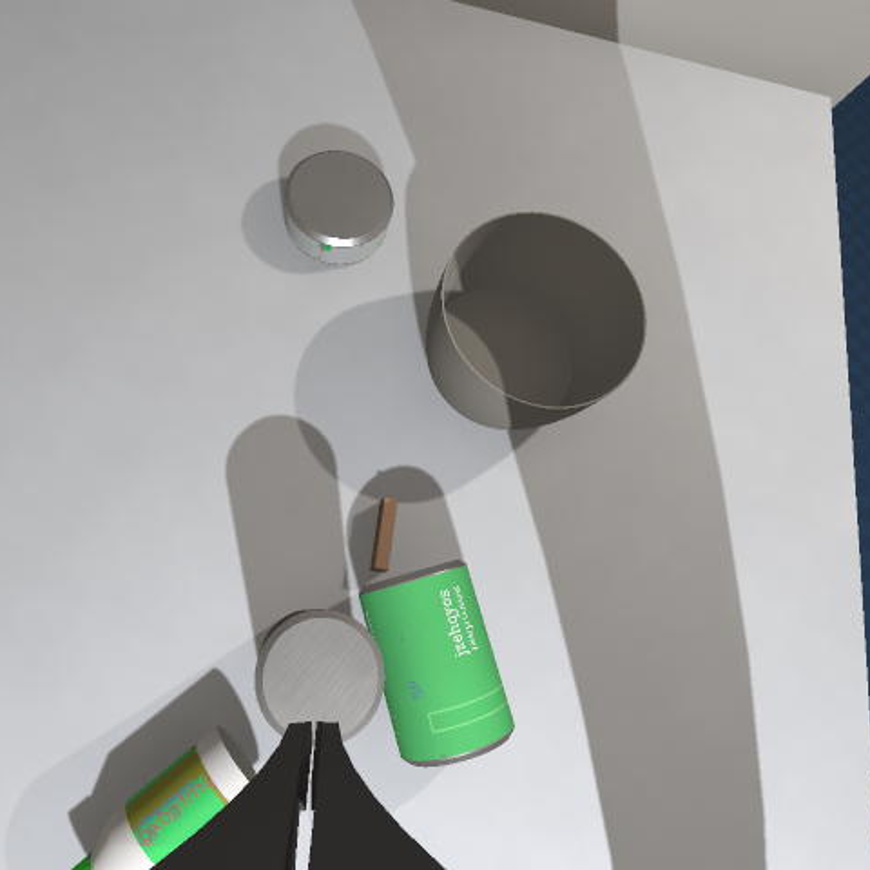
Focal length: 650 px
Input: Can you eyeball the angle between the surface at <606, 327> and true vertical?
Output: 6 deg
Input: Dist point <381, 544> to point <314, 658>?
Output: 5.2 inches
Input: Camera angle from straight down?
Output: 21 deg
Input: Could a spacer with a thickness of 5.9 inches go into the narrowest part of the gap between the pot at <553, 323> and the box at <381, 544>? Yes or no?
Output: no
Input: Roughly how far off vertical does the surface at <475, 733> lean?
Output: 84 deg
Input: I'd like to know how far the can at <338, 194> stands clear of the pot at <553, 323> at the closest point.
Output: 2.5 inches
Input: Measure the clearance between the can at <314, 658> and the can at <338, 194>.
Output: 10.4 inches
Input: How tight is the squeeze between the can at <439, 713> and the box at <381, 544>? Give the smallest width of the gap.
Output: 0.2 inches
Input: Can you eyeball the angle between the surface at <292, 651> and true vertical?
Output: 90 deg
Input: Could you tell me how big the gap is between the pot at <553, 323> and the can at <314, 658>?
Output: 6.6 inches
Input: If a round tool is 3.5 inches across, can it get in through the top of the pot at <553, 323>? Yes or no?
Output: yes
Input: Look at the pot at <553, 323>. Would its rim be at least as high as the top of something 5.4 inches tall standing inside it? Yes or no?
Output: no
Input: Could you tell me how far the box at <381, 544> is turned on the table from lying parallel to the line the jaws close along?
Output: 81 deg
